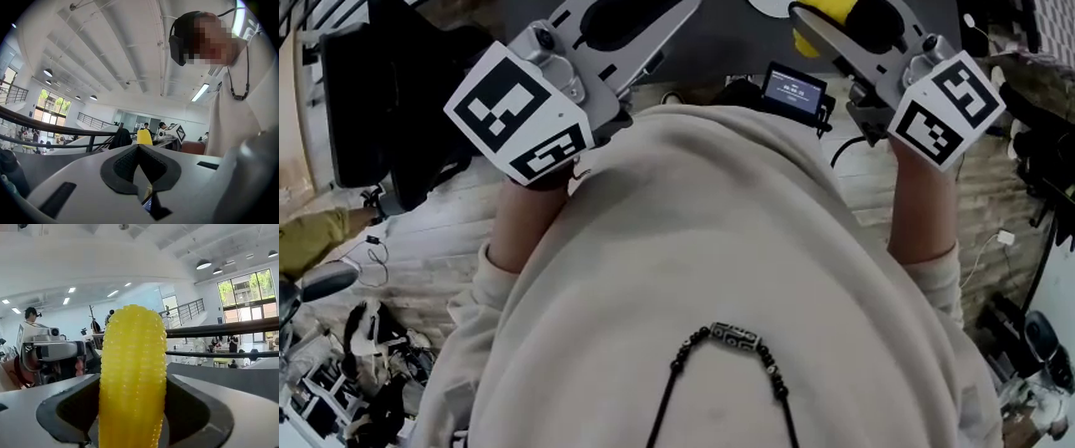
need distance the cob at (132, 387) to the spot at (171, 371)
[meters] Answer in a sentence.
It comes to 0.756 m.
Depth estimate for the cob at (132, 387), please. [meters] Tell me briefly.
Roughly 0.072 m.
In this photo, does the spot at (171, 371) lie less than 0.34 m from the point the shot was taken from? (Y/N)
N.
